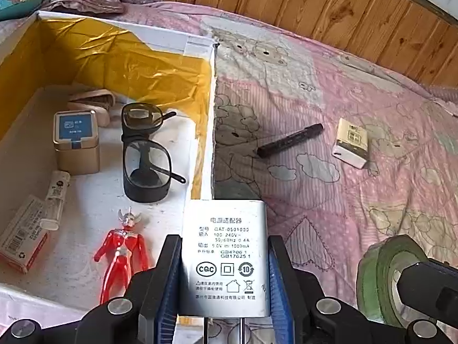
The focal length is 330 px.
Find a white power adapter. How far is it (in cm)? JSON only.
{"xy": [224, 258], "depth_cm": 10.6}
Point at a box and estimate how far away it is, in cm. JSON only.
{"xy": [40, 280], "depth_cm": 24.2}
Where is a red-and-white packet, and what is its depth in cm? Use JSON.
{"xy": [21, 243], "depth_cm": 24.3}
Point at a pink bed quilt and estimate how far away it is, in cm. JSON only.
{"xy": [409, 182], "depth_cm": 47.2}
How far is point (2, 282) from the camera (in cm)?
22.7
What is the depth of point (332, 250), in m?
0.35
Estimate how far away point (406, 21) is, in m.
0.63
